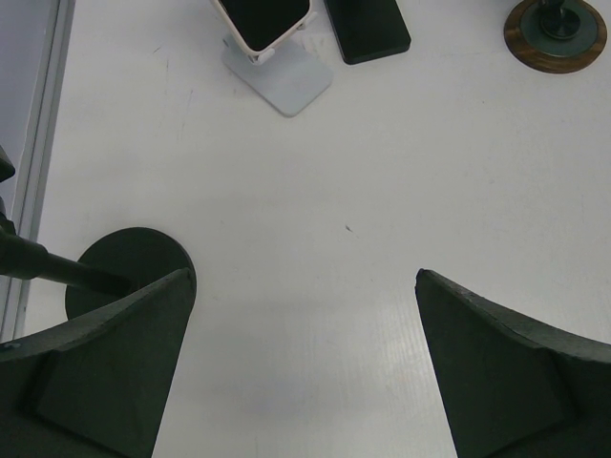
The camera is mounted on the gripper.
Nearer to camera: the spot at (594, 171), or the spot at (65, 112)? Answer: the spot at (594, 171)
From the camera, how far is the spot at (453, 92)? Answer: 14.2 in
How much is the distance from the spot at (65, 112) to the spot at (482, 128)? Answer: 16.6 in
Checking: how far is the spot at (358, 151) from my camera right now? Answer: 13.8 in
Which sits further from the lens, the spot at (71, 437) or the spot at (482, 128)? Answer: the spot at (482, 128)
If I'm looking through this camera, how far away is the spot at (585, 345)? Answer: 3.0 in
